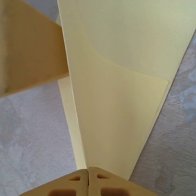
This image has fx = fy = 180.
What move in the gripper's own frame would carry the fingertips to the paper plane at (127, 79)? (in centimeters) right: 2.1 centimeters, then up: 4.1 centimeters, then forward: 3.5 centimeters
